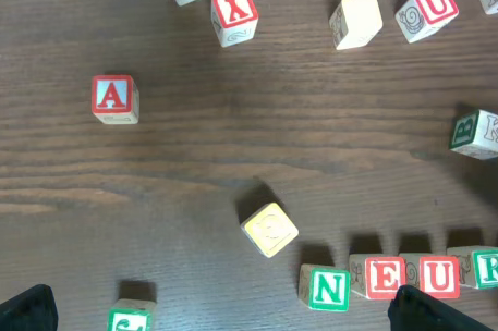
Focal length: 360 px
Question: A tool is carried from the green block at (493, 262) straight over to the green cube at (129, 327). Does it head left or right in the picture?
Answer: Left

Question: Sweeping the gripper from the image's right edge toward its left edge, which object does it meet first, the green cube at (129, 327) or the green block at (493, 262)?
Answer: The green block

Question: If the robot collected items in top-down order as shown in the photo, which of the green block at (493, 262) or the green cube at (129, 327) would be collected later?
Answer: The green cube

